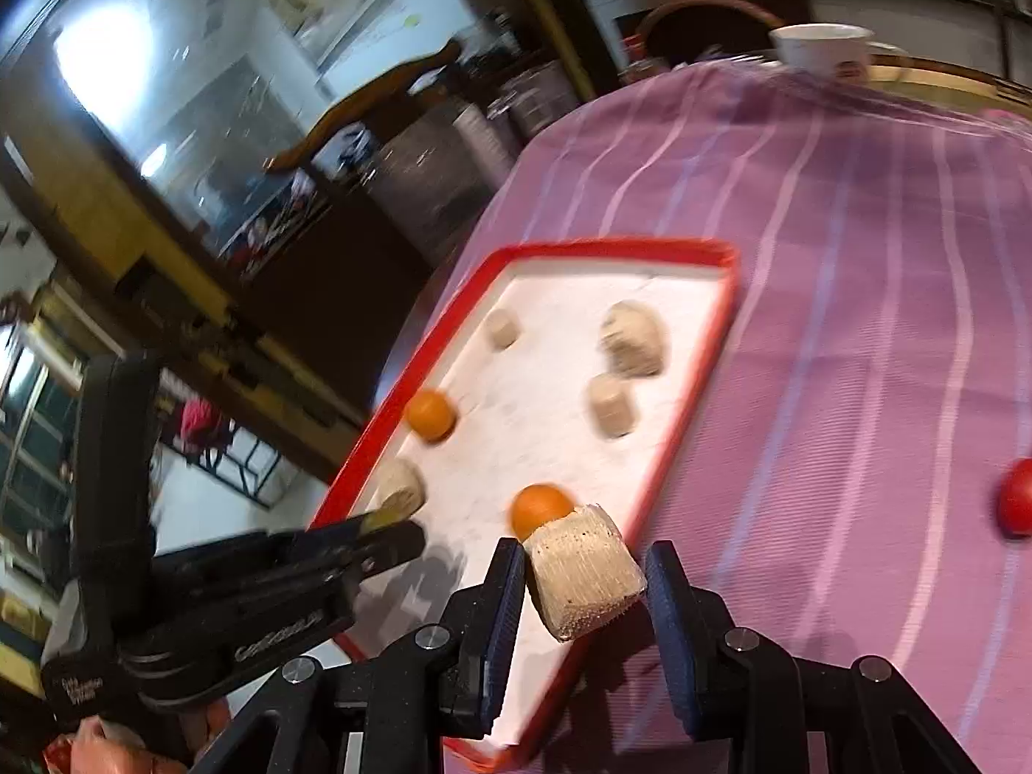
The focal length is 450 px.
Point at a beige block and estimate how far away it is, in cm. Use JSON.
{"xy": [585, 571], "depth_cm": 11.3}
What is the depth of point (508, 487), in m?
0.248
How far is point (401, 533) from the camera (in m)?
0.184
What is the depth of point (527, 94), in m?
0.457
